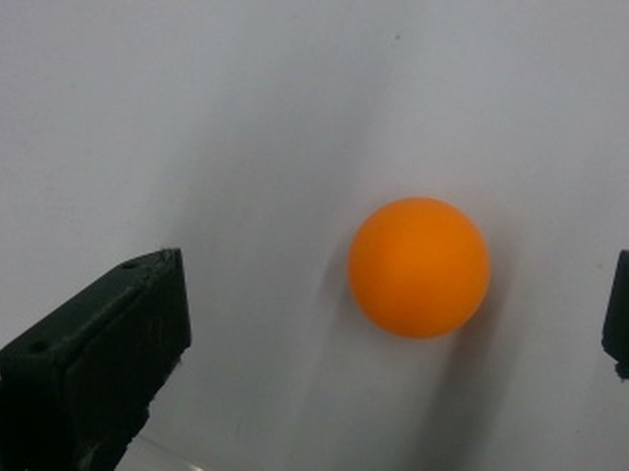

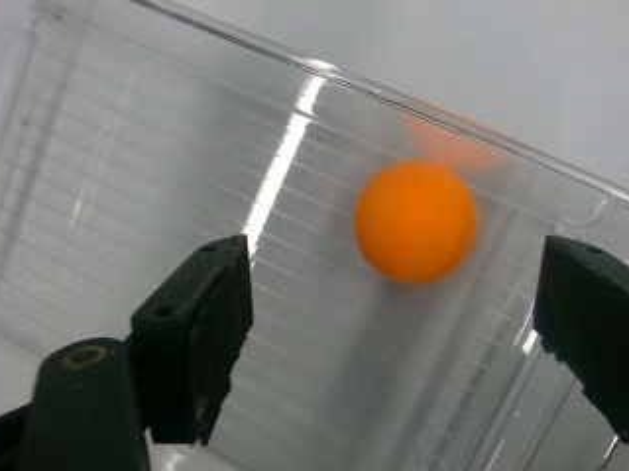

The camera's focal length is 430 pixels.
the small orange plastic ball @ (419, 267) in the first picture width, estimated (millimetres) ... 38
